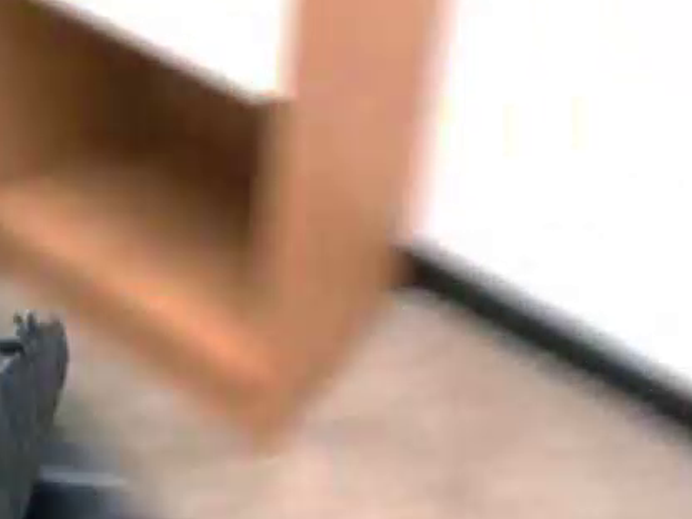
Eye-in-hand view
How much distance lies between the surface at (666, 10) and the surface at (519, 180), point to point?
I'd say 203mm.
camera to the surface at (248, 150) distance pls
Approximately 1065mm.
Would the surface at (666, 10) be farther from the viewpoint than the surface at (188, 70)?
No
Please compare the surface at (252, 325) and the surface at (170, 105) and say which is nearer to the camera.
The surface at (252, 325) is closer.
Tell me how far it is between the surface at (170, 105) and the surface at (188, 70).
About 55mm apart.
